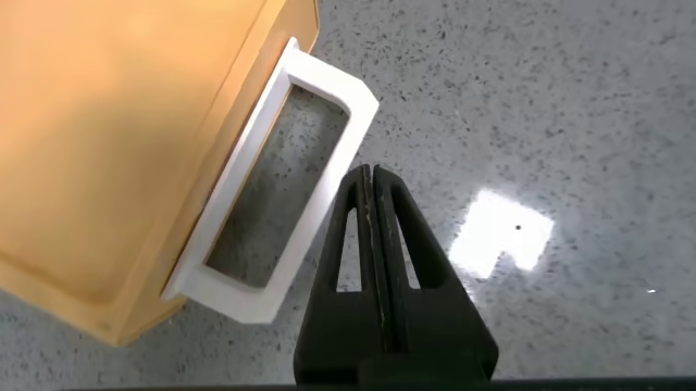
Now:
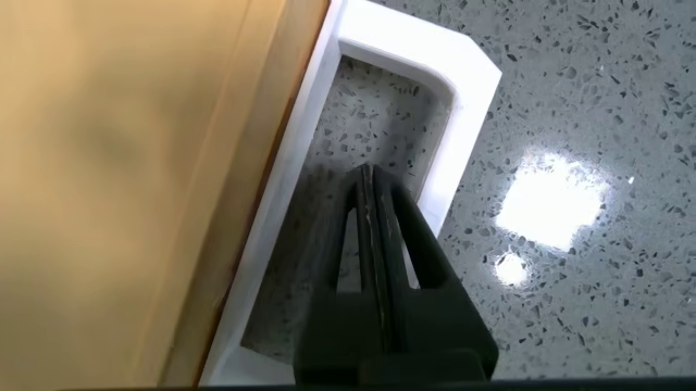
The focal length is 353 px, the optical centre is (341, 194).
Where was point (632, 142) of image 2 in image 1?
[471, 159]
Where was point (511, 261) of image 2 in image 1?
hidden
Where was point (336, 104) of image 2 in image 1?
[289, 114]
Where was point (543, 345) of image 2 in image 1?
hidden
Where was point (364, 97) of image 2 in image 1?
[308, 112]
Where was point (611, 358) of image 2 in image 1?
hidden
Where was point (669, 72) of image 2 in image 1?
[493, 119]
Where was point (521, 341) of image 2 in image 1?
hidden
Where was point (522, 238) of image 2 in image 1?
hidden
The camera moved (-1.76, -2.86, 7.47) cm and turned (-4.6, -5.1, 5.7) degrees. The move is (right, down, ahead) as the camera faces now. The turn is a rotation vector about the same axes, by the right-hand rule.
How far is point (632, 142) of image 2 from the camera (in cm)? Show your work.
In image 1: (471, 159)
Lens distortion: small
Corrected for the turn = (471, 159) rotated by (4.6, 5.1, -5.7) degrees = (504, 113)
Shift in x = 504 − 632 = -128 px
Pixels from centre = 504 − 341 = 163 px
Depth = (focal length × move right − pixels from centre × move ahead) ÷ shift = (353 × (-1.76) − 163 × 7.47) ÷ (-128) = (-621.28 − 1217.61) ÷ (-128) = -1838.89 ÷ (-128) = 14.4 cm
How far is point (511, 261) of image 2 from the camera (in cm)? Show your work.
In image 1: hidden, so can't triangulate
Estimated depth ≈ 14.9 cm
